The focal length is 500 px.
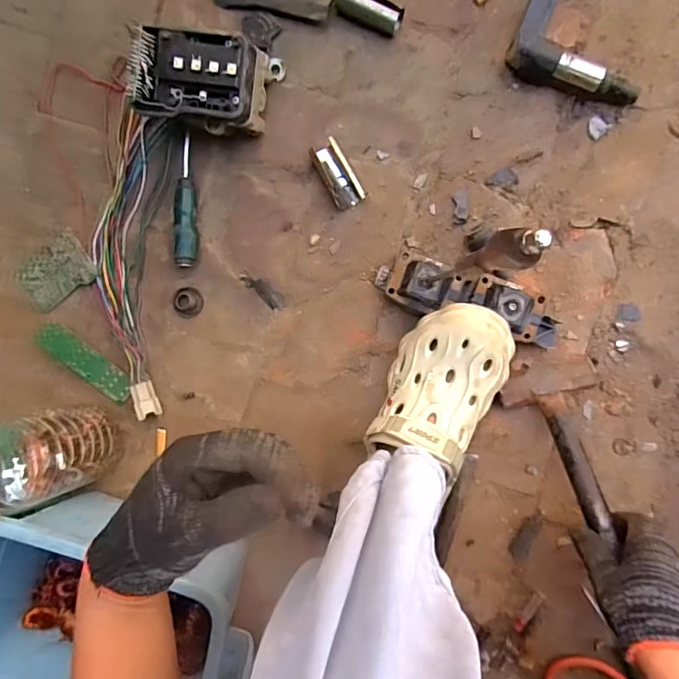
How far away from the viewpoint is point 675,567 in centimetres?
41.3

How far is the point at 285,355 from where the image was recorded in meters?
0.593

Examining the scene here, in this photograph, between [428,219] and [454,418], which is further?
[428,219]

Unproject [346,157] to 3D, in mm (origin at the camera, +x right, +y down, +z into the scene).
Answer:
(7, -201, 552)

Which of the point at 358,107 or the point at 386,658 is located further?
the point at 358,107

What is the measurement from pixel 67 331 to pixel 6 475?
181 mm

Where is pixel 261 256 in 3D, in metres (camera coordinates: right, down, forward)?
(-0.092, -0.098, 0.589)

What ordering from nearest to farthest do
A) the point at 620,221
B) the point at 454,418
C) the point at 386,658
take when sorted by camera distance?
the point at 386,658
the point at 454,418
the point at 620,221

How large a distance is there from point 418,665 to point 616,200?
504mm

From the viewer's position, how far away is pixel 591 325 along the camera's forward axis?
1.836ft

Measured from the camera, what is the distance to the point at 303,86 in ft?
1.864

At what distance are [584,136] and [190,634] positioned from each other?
0.675 m

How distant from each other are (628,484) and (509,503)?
132 millimetres

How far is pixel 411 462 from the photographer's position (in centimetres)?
39.8

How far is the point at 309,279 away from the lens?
0.586 m

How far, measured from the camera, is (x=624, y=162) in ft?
1.776

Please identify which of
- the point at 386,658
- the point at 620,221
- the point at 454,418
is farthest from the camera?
the point at 620,221

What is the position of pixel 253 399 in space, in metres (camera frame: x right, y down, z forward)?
(-0.103, 0.073, 0.601)

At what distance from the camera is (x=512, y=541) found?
57.6 centimetres

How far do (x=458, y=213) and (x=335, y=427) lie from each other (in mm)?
283

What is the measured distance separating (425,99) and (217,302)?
33.0 cm

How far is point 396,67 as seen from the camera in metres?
0.554

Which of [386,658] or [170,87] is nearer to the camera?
[386,658]
